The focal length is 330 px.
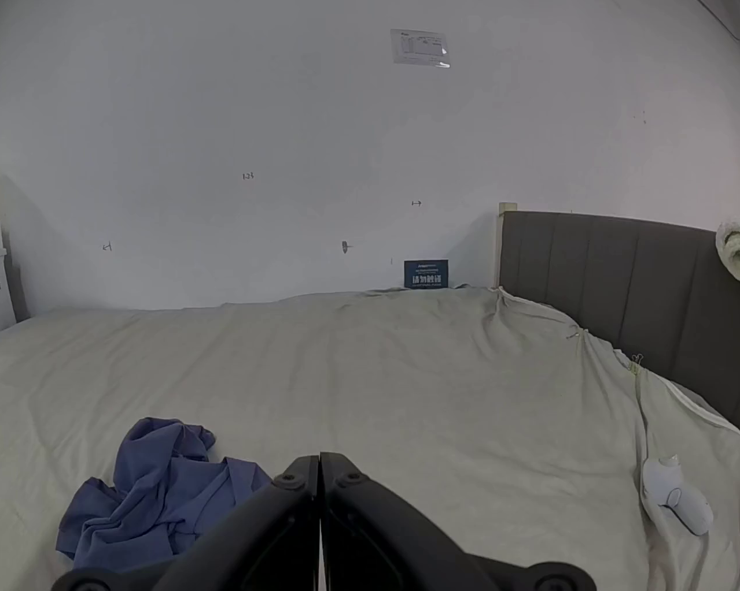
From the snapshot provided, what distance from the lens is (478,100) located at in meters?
1.13

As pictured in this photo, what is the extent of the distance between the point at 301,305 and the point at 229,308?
253 millimetres

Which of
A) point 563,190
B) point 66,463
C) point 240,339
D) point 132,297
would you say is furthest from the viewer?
point 563,190

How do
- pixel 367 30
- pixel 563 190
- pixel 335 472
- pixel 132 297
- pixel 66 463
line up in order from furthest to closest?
1. pixel 563 190
2. pixel 132 297
3. pixel 367 30
4. pixel 66 463
5. pixel 335 472

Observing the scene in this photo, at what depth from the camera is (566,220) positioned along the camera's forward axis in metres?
0.79

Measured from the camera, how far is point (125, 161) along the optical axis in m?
0.99

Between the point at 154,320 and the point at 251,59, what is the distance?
3.331 ft

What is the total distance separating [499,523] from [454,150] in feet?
3.96

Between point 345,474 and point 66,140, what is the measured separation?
169.1 cm

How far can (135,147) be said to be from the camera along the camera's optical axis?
97.9cm

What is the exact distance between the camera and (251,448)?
387 millimetres

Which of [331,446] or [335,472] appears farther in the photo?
[331,446]

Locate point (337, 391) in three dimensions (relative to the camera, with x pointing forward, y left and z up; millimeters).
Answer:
(531, 52, -161)

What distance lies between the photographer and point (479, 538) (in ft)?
0.86

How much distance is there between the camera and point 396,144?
1138 millimetres

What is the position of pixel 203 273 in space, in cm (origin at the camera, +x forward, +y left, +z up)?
(114.0, 63.0, 9.1)

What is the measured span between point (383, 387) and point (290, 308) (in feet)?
1.81

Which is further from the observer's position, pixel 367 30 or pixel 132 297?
pixel 132 297

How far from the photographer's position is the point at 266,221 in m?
1.14

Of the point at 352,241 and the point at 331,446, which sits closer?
the point at 331,446

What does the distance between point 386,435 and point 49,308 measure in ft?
5.44

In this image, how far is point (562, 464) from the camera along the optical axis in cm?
34.5

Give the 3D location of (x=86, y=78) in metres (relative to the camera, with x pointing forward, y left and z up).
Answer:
(0.845, 1.170, 0.985)
